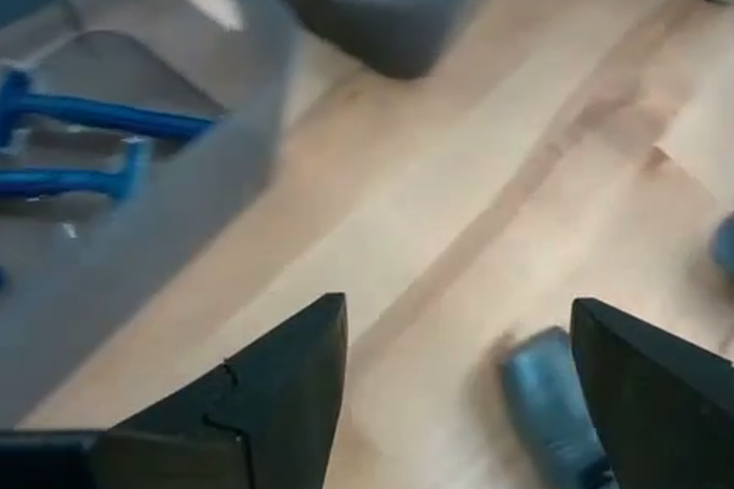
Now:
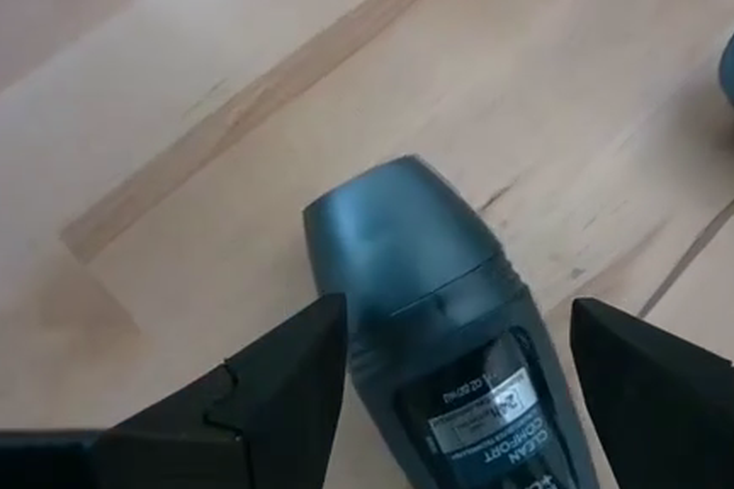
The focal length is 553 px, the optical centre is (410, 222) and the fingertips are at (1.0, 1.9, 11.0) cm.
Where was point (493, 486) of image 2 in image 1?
out of view
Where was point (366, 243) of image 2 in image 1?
[542, 391]
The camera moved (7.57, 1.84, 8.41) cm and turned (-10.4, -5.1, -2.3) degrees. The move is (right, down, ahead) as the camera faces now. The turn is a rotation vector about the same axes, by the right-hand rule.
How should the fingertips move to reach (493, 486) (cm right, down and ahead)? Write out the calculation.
In image 1: out of view, so can't triangulate
Depth ≈ 11.4 cm
Right of the camera = (x − centre x) × depth ÷ focal length = (493 − 410) × 11.4 ÷ 553 = 1.7 cm
Down from the camera = (y − centre y) × depth ÷ focal length = (486 − 222) × 11.4 ÷ 553 = 5.4 cm
From the fingertips = (right, down, depth) − fingertips = (1.7, 5.4, 11.4) − (1.0, 1.9, 11.0) = (0.7, 3.5, 0.4) cm
Would the fingertips close on that exact spot? no
